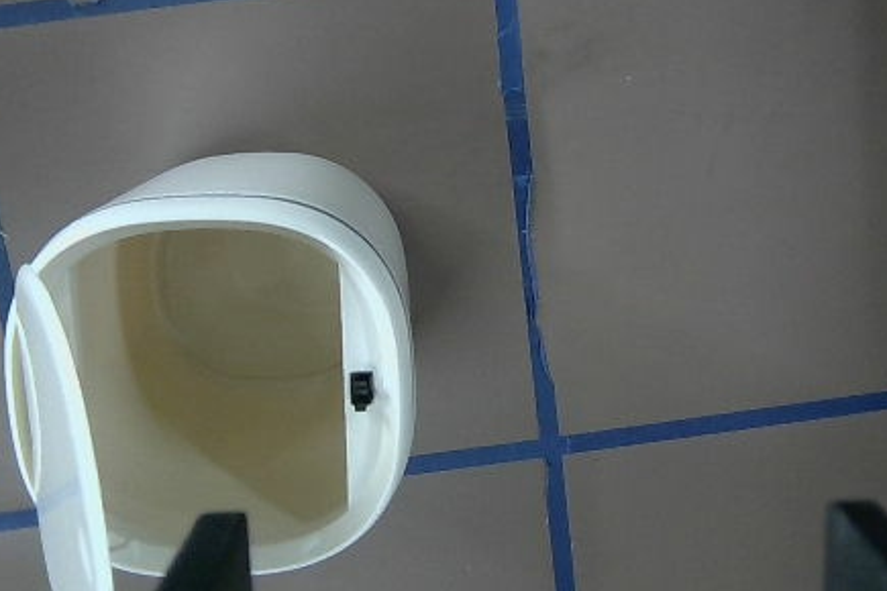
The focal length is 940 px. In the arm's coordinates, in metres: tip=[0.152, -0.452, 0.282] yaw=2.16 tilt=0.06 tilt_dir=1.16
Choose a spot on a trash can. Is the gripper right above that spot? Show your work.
Trash can: at (296, 190)
Spot straight below the gripper: (468, 223)
Error right in the picture ~ -0.063 m
Error up in the picture ~ 0.034 m
Picture right, in the arm's axes = (cos(yaw), sin(yaw)) = (cos(2.16), sin(2.16)) = (-0.556, 0.831)
Picture up, in the arm's axes = (-sin(yaw), cos(yaw)) = (-0.831, -0.556)
Move = error right * picture right + error up * picture up = -0.063 * (-0.556, 0.831) + 0.034 * (-0.831, -0.556) = (0.007, -0.071) m
Target = tip + move = (0.152, -0.452) + (0.007, -0.071) = (0.159, -0.523) m
Length of the move = sqrt(0.007**2 + (-0.071)**2) = 0.071 m
Lined up (within 0.02 m)? 0.071 >= 0.02, so no
